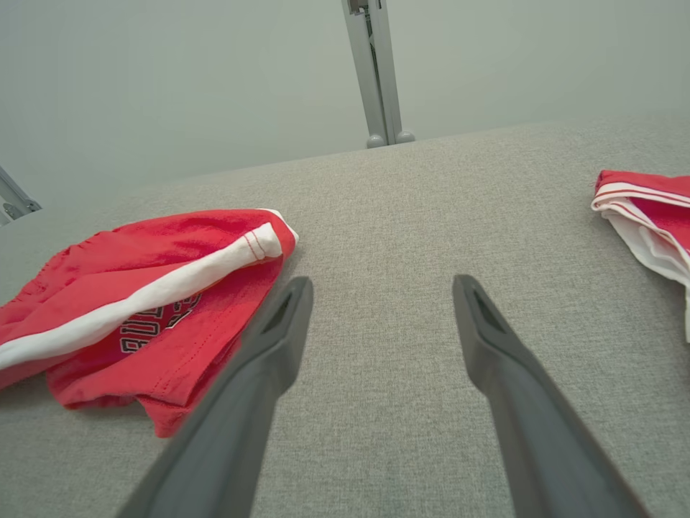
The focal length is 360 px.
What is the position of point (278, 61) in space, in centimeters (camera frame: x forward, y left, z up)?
(70.6, 13.0, 39.1)

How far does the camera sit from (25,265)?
413 mm

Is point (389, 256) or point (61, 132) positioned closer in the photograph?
point (389, 256)

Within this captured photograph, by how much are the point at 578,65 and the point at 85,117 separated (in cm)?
105.5

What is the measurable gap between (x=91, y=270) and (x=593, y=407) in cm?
35.6

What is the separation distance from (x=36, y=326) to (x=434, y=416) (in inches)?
9.84

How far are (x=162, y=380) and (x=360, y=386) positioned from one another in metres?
0.109

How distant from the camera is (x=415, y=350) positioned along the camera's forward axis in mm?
216

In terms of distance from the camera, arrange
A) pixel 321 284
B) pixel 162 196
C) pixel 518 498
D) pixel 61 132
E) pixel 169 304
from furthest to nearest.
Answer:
1. pixel 61 132
2. pixel 162 196
3. pixel 321 284
4. pixel 169 304
5. pixel 518 498

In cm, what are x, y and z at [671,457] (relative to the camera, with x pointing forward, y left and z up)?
(15.1, -15.3, -9.3)

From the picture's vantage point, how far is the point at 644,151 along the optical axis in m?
0.314

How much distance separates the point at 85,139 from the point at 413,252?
0.948 metres

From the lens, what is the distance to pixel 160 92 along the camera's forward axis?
0.775 m

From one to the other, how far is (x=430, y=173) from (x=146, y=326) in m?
0.280

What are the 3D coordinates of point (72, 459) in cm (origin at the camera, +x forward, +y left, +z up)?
(22.5, 16.9, -12.5)

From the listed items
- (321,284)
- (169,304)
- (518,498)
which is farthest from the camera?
(321,284)

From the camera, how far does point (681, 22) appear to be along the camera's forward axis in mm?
549

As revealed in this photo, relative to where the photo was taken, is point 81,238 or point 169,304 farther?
point 81,238

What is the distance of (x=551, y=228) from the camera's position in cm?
26.1

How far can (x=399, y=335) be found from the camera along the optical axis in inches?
8.87

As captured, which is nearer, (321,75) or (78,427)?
(78,427)

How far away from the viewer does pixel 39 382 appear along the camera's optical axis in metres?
0.273

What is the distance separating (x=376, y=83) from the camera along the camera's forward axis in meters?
0.713
